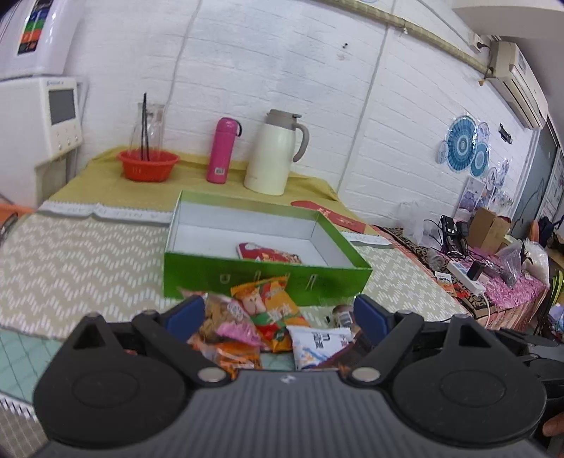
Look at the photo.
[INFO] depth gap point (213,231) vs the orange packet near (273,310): 180 millimeters.
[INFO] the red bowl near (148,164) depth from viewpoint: 572 millimeters.
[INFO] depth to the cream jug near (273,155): 751 millimeters.
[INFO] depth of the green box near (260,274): 311 millimeters.
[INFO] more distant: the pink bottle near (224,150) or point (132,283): The pink bottle near (224,150).
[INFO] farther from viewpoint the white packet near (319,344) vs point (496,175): Point (496,175).
